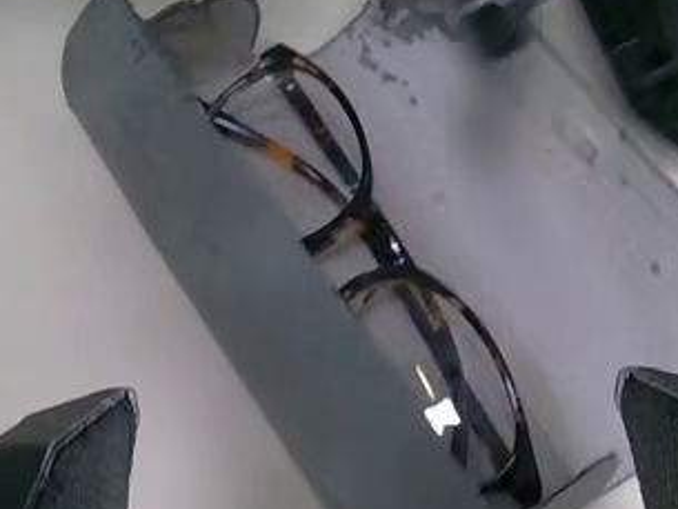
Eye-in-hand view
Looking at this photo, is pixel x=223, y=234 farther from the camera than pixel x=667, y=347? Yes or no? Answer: no
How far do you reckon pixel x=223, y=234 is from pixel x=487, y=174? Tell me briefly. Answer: About 95mm.
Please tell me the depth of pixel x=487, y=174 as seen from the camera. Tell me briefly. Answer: I'd say 251mm.
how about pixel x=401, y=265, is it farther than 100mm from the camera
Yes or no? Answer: yes
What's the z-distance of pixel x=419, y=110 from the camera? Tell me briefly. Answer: 260mm.
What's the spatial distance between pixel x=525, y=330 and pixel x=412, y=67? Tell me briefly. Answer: Around 83mm, point to point.
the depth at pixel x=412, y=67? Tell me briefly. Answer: Maybe 261mm.
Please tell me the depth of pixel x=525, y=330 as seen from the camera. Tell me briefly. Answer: 232mm, roughly.
